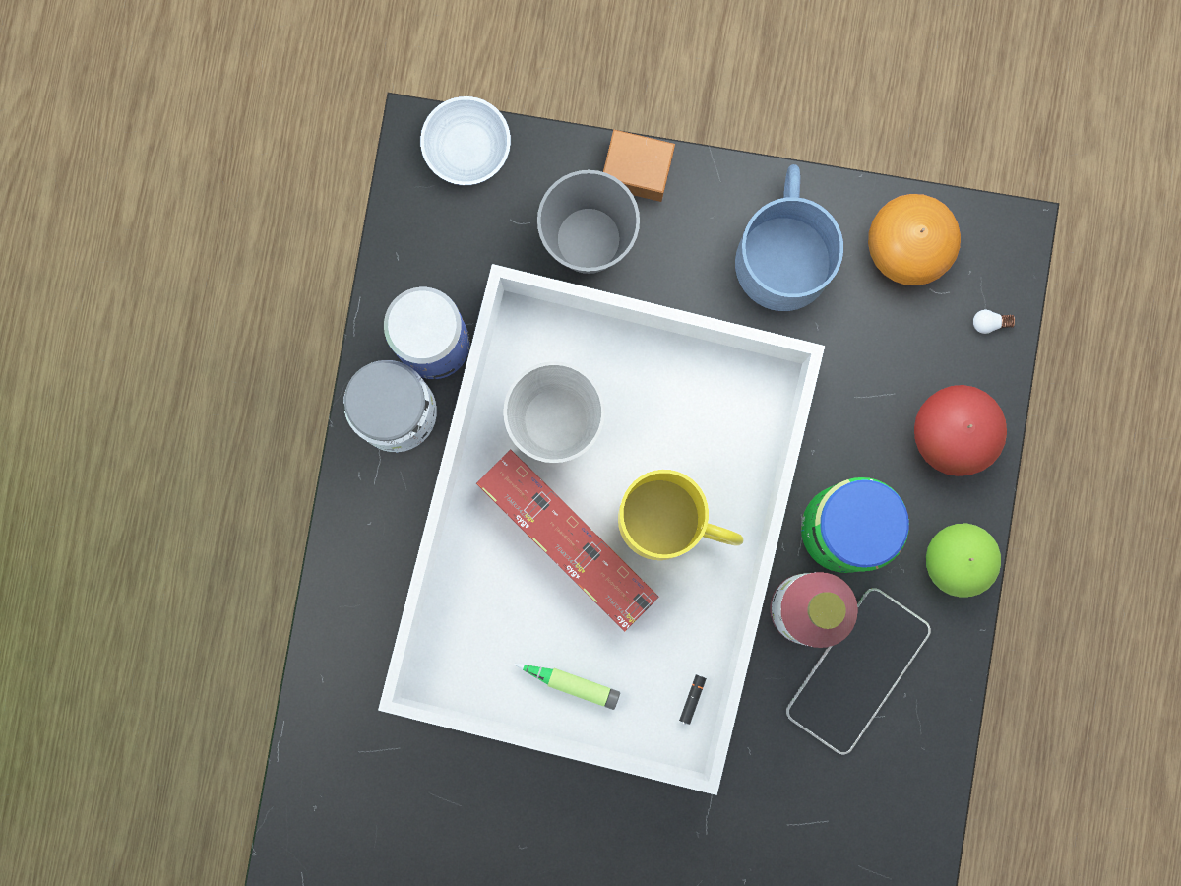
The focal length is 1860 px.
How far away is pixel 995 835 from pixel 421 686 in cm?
103.9

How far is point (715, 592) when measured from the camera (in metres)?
1.68

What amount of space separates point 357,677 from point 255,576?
792 mm

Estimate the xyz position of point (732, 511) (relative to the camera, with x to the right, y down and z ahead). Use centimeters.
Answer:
(12.9, 6.2, 168.6)

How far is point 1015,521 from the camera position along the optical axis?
96.06 inches

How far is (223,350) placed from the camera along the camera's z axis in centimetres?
245.8

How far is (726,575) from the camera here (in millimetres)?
1681

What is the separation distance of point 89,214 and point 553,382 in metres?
1.05

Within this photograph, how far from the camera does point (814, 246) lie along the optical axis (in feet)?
5.59

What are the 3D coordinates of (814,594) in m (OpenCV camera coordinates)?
(0.186, 0.125, 1.544)

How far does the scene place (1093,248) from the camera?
8.101 ft

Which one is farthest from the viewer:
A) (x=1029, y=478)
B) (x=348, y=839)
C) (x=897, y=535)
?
(x=1029, y=478)

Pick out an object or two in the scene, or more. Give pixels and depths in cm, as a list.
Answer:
- bulb (991, 321): 168.2 cm
- box (567, 539): 164.5 cm

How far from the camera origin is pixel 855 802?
1.67 m

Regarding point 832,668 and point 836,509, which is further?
point 832,668

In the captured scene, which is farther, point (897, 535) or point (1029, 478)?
point (1029, 478)

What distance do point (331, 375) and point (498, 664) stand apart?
87.2 cm

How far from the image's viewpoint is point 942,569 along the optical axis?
5.358 feet
